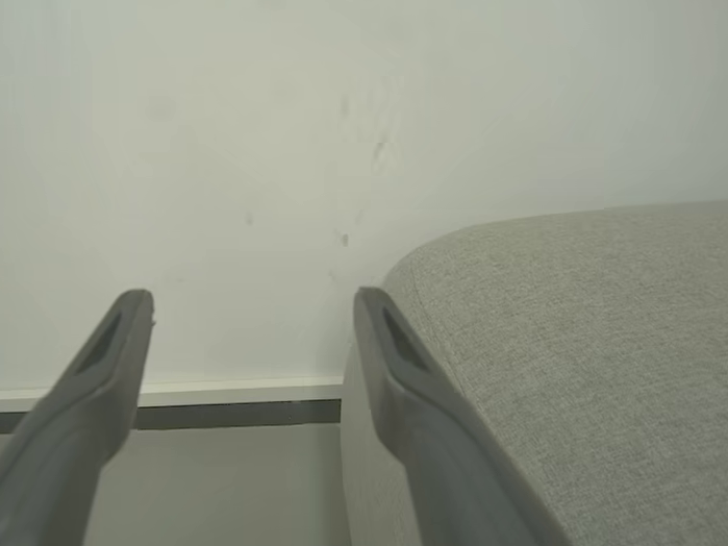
### Distance of pixel (428, 138) from the lens?
18.3 inches

### Answer this for the image: pixel (171, 41) closer to the camera than pixel (482, 214)?
yes

### What distance is pixel (273, 324) from the camera at?
21.1 inches

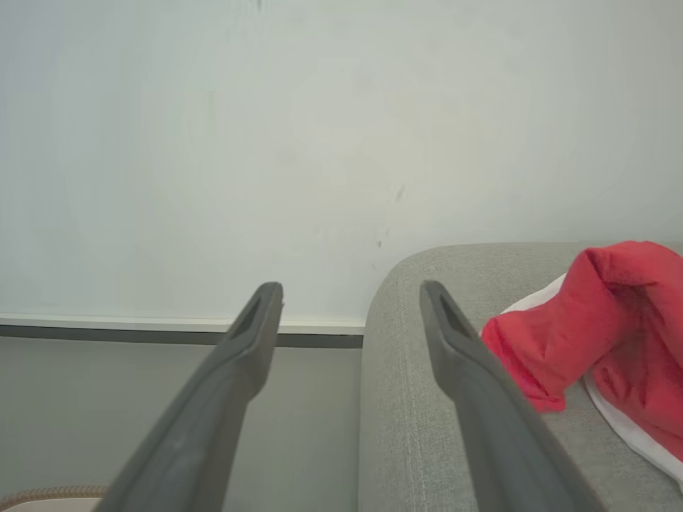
### Distance of pixel (484, 116) from the lens?
18.4 inches

### Answer this for the image: pixel (270, 478) closer to the camera than pixel (430, 54)?
no

### What distance is pixel (634, 132) from the camera at?
17.7 inches

